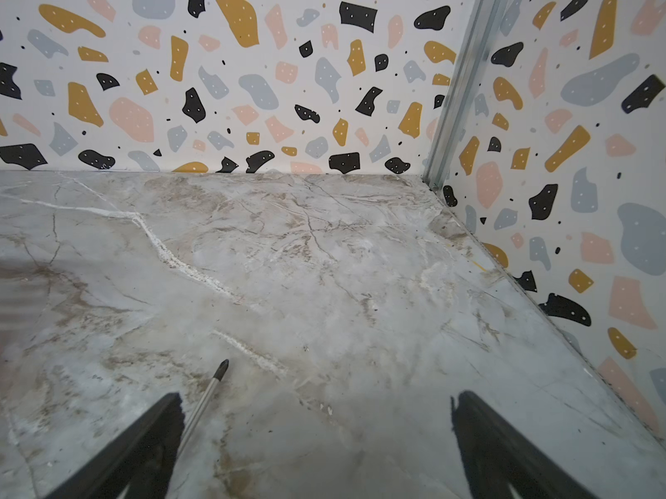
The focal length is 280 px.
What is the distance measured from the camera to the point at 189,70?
36.8cm

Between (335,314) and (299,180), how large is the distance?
23.8cm

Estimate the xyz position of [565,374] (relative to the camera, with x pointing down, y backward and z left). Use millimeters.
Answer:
(92, -230, -182)

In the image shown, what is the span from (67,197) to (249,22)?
306 mm

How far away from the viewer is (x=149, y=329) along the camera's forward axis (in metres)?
0.214

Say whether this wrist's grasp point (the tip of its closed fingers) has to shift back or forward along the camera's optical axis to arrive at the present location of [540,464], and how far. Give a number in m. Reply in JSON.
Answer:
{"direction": "back", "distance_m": 0.029}

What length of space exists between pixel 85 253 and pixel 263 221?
17.8cm

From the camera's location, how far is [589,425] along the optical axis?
0.665 feet

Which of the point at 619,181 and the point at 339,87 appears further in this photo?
the point at 339,87

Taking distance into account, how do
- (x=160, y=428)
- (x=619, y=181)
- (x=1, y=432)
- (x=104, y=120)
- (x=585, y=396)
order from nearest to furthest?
(x=160, y=428) → (x=1, y=432) → (x=585, y=396) → (x=619, y=181) → (x=104, y=120)

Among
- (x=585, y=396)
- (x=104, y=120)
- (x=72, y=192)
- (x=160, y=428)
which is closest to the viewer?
(x=160, y=428)

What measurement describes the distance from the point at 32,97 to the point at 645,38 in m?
0.682

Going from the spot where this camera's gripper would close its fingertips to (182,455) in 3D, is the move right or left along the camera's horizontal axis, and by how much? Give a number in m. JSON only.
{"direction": "left", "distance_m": 0.081}

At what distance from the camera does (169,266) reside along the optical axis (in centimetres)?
26.4

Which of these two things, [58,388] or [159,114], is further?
[159,114]

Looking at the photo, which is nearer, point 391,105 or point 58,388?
point 58,388

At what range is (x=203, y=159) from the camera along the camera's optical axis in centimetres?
43.7

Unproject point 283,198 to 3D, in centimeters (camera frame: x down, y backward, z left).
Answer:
(-6.4, -37.7, 6.8)

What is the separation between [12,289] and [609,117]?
0.557 meters

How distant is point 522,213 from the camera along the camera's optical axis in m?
0.364

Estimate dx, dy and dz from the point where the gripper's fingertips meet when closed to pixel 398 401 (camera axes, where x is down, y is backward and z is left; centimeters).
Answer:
(5.0, -10.3, -5.1)

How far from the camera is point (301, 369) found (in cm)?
20.7

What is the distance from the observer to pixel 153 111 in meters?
0.388

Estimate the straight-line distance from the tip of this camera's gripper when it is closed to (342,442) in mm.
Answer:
103

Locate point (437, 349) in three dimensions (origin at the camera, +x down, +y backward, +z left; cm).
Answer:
(7.6, -23.3, -8.4)

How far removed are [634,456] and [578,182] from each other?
0.752ft

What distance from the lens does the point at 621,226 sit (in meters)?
0.272
